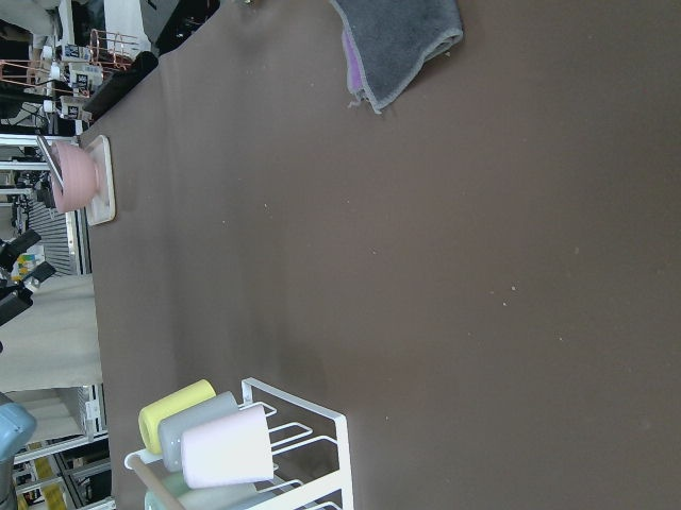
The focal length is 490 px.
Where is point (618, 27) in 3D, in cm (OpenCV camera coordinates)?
(16.0, -13.1, 28.4)

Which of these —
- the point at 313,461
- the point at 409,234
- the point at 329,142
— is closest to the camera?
the point at 409,234

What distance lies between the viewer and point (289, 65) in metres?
0.56

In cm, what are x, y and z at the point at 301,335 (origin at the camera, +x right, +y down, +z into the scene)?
(-4.8, 9.9, 59.3)

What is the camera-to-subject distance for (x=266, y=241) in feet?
2.11

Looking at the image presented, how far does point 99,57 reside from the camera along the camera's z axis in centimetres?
124.7

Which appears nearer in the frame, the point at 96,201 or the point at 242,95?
the point at 242,95

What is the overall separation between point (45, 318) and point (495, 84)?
208.6 centimetres

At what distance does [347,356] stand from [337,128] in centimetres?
23.9

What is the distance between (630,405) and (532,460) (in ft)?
0.29

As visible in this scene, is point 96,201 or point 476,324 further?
point 96,201

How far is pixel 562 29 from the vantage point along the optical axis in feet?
1.02

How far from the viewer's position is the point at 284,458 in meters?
0.65

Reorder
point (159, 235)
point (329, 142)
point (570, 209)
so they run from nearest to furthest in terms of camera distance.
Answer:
point (570, 209) < point (329, 142) < point (159, 235)

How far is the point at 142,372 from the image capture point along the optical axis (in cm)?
120.4

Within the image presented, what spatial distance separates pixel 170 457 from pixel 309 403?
16.1 cm

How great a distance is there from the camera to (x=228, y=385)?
0.79 meters

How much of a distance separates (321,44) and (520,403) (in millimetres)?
389

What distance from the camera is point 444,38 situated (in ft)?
1.19

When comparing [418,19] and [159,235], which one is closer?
[418,19]

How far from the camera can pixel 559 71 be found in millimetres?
314

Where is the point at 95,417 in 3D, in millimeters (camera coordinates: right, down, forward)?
(-1077, 716, 2146)

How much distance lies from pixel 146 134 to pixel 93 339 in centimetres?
137.8
